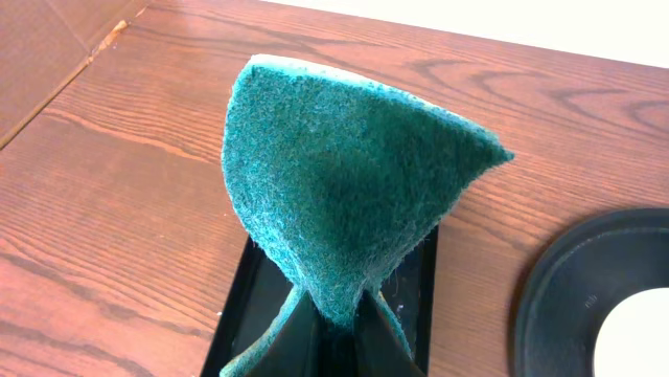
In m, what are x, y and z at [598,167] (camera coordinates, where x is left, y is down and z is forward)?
(-0.319, -0.026, 0.410)

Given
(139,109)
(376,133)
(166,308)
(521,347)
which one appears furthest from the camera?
(139,109)

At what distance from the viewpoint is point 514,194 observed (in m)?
0.398

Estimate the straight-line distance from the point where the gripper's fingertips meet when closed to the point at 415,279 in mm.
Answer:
277

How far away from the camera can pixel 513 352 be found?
0.315 meters

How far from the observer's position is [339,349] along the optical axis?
0.266 ft

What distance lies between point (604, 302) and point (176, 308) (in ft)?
1.423

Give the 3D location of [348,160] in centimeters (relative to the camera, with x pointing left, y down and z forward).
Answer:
(-0.2, -0.6, 7.5)

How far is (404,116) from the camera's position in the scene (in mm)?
75

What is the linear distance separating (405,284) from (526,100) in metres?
0.315

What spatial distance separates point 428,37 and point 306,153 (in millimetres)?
541

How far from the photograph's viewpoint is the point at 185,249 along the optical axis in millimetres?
384

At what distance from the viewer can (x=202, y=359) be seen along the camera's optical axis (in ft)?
1.075

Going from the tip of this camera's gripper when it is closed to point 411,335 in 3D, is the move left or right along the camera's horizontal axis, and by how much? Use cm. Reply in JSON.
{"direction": "right", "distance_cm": 7.2}

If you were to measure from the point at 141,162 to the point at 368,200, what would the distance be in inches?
18.06

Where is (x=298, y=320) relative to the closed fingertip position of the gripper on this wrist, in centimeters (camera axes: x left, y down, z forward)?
(0.7, -0.5, -2.2)

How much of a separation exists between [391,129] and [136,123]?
0.514 metres

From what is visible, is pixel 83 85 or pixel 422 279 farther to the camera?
pixel 83 85

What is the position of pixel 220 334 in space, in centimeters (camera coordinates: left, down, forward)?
(10.7, 13.3, 30.9)

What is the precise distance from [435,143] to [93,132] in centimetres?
55.0

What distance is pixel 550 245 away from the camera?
362 millimetres

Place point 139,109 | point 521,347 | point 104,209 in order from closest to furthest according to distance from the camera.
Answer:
point 521,347, point 104,209, point 139,109

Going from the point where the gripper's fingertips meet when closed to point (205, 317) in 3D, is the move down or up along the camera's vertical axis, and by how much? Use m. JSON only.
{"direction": "down", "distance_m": 0.099}

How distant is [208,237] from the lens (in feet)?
1.281

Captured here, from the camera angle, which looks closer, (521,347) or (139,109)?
(521,347)

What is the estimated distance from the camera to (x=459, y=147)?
0.251 feet

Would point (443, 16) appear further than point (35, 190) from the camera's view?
Yes
